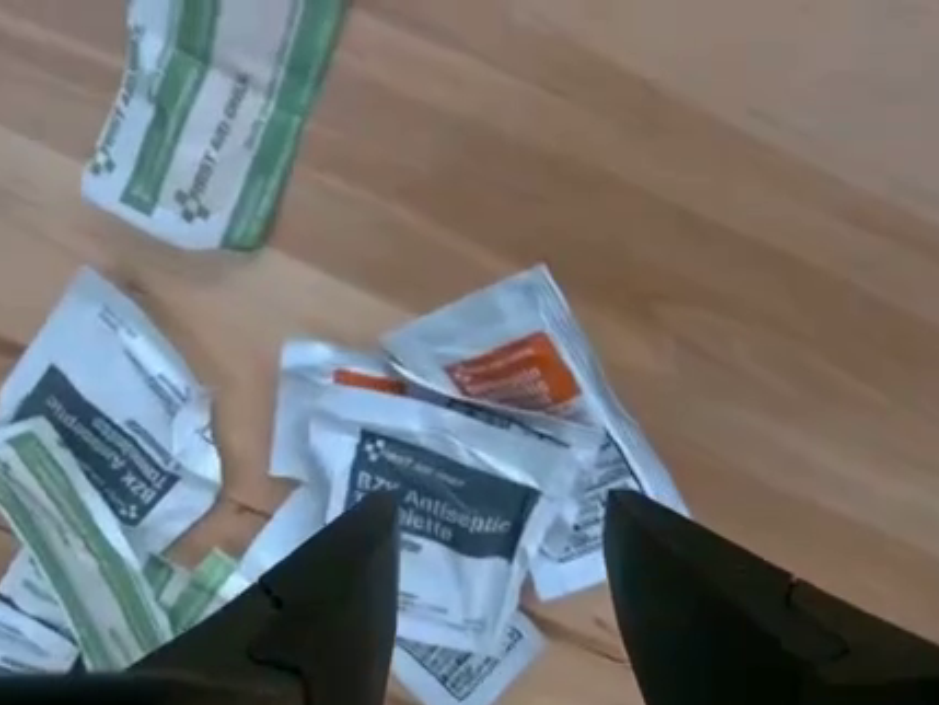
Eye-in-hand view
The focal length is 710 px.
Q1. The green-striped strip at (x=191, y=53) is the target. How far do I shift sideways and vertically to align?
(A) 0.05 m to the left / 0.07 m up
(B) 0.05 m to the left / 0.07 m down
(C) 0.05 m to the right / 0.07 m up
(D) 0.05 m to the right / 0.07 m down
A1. (A) 0.05 m to the left / 0.07 m up

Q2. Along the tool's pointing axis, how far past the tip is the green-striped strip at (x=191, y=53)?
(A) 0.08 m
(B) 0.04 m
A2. (B) 0.04 m

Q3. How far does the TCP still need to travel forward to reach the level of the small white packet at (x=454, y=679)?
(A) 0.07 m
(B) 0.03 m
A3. (B) 0.03 m

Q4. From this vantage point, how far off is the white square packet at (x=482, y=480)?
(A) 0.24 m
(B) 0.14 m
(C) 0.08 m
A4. (B) 0.14 m

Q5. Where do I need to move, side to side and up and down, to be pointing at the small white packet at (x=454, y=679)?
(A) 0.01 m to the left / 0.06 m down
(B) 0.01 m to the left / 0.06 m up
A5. (A) 0.01 m to the left / 0.06 m down

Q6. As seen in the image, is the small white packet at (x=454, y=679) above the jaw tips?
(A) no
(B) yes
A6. (A) no

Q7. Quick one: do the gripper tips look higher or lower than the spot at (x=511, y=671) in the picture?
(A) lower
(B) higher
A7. (B) higher

